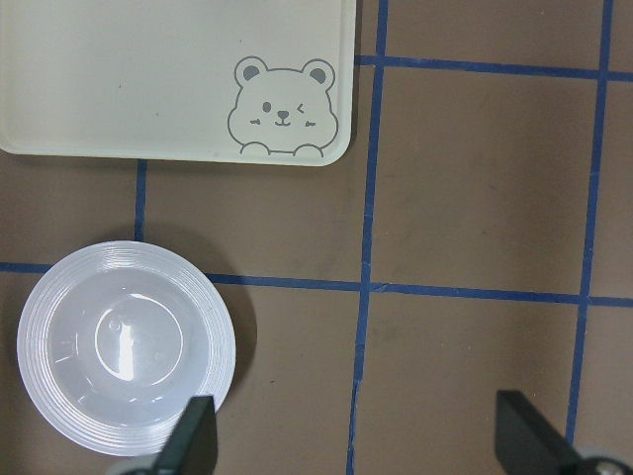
fingers to the plate at [126, 335] how far
Reply in plain English.
The plate at [126, 335] is 40.4 centimetres away.
